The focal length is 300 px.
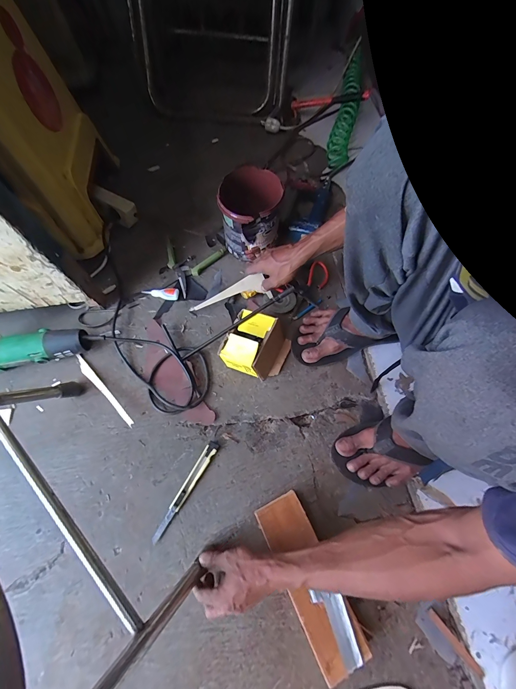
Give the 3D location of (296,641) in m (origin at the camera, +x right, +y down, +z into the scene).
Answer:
(0.059, 0.455, 0.459)

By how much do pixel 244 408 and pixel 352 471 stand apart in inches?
9.04

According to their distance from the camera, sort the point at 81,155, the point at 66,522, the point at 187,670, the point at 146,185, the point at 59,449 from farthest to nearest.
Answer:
the point at 146,185 > the point at 81,155 > the point at 59,449 > the point at 187,670 > the point at 66,522

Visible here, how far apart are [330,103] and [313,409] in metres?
0.96

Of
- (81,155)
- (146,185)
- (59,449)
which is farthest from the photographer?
(146,185)

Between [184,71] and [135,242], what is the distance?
61.8 cm

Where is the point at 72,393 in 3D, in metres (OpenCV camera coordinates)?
(-0.364, 0.095, 0.586)

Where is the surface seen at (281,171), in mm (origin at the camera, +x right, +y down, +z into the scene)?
(71, -517, 896)

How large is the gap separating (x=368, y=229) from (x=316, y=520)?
472 mm

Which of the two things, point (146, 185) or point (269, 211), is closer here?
point (269, 211)

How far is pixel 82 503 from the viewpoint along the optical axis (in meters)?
0.53

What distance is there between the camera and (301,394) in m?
0.61

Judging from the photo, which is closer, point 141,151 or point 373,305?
point 373,305

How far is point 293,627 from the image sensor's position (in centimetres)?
46.7

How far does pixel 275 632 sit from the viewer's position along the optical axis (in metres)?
0.46

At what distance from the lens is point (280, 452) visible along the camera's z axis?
566 millimetres

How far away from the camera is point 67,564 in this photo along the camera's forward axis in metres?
0.50

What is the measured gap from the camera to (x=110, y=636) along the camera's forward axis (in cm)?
45.8

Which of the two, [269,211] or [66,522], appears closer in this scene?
[66,522]

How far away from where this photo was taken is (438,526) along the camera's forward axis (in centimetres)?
32.0

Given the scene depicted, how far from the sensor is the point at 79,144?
2.225 ft

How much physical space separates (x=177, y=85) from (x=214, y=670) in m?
1.41

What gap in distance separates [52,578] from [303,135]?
4.023ft
